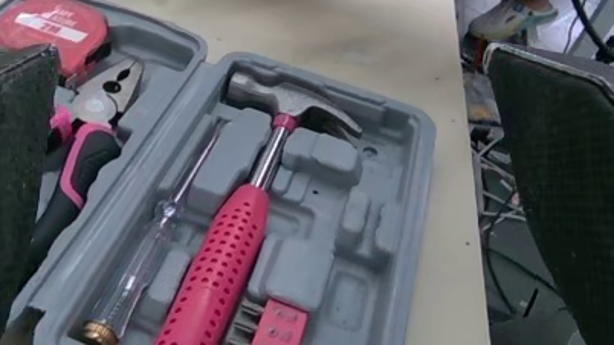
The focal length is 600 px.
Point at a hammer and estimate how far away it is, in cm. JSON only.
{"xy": [213, 274], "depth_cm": 22.4}
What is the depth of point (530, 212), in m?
0.088
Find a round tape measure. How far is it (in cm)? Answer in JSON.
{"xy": [45, 28], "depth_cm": 32.5}
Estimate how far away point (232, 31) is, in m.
0.391
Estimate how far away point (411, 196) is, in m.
0.272
